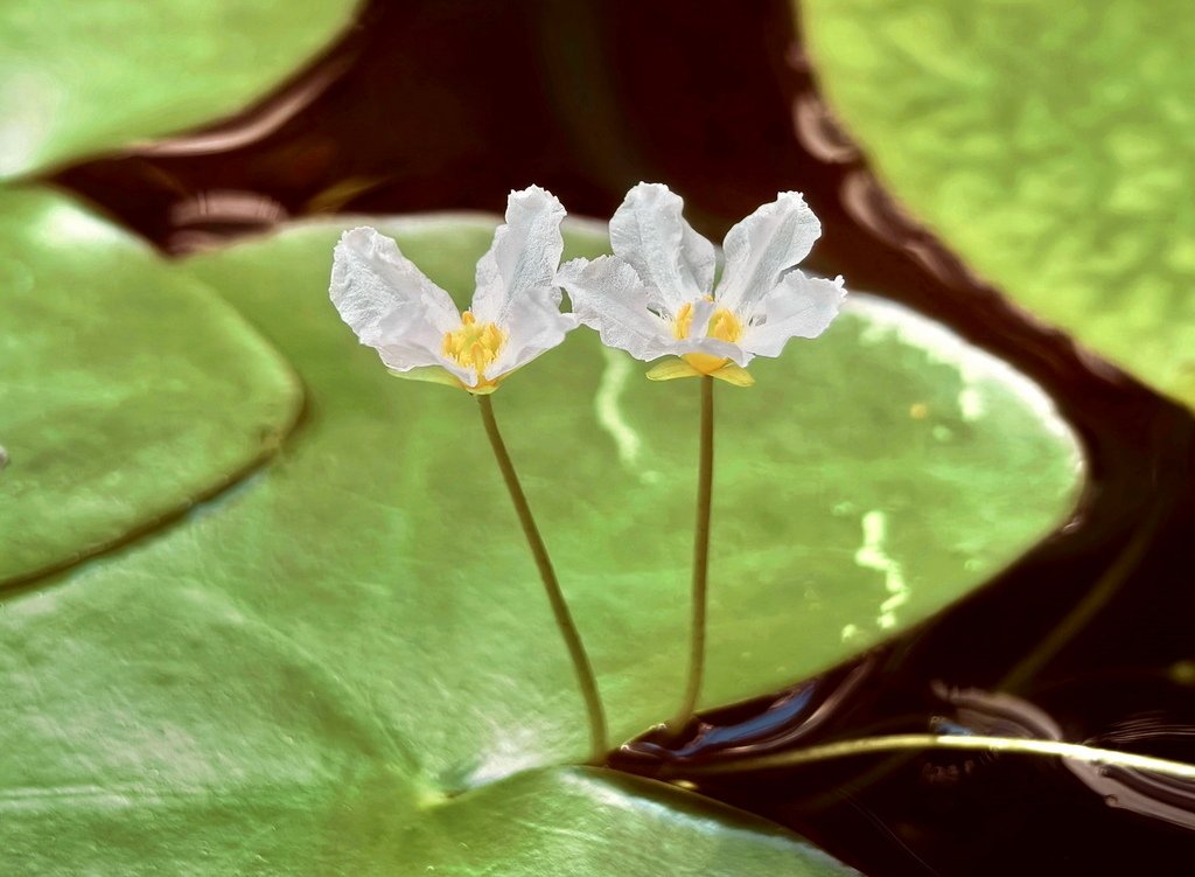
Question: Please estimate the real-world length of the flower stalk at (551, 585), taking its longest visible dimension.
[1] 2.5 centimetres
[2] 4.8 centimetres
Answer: [1] 2.5 centimetres

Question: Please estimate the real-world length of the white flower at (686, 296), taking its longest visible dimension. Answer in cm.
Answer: 1.7 centimetres.

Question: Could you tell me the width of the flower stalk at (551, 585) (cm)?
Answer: 0.1 centimetres.

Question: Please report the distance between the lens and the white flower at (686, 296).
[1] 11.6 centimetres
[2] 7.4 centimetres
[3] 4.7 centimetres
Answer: [1] 11.6 centimetres

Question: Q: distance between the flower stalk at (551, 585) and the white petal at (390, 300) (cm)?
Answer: 2.2 centimetres.

